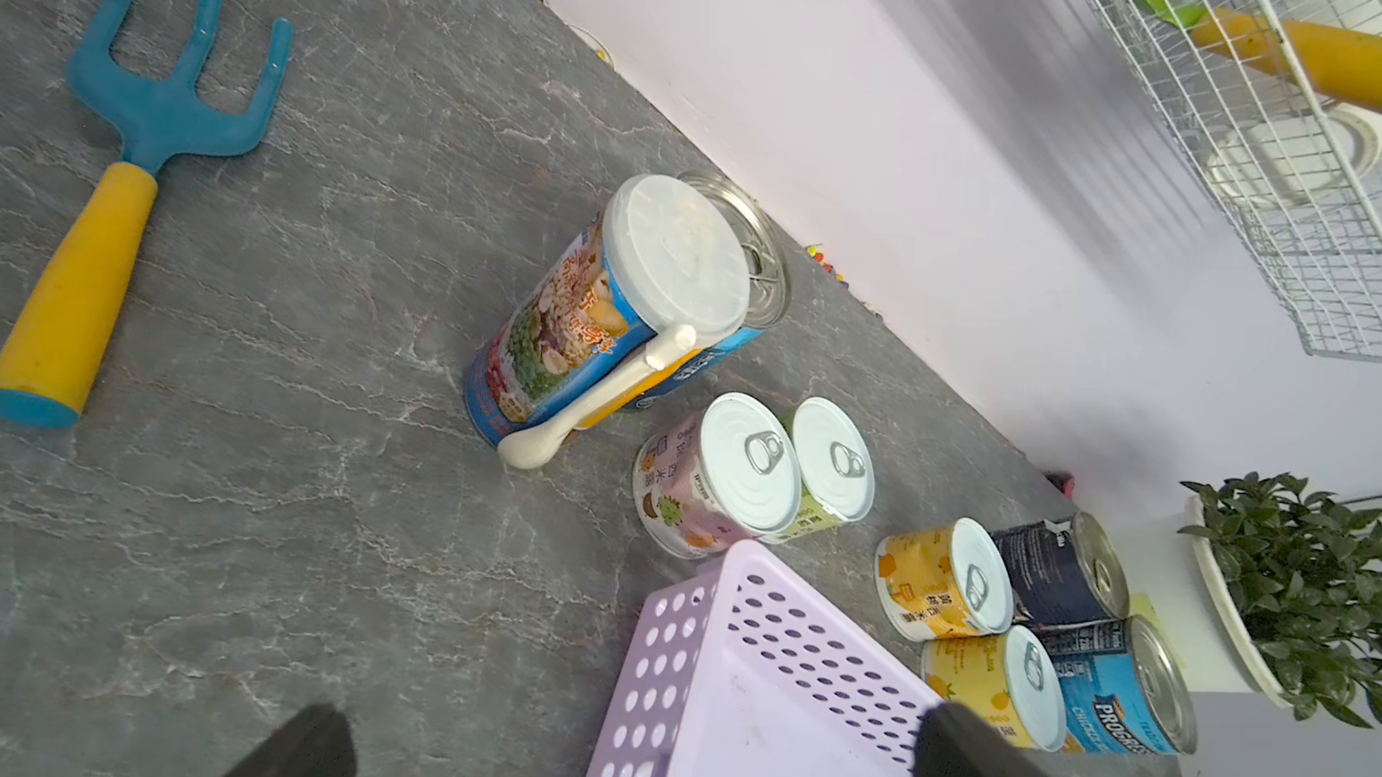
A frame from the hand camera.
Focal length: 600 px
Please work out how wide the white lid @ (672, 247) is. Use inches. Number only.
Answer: 2.5
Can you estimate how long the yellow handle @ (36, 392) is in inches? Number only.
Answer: 4.0
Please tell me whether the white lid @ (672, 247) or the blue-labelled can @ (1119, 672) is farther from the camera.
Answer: blue-labelled can
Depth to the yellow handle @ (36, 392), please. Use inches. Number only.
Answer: 7.7
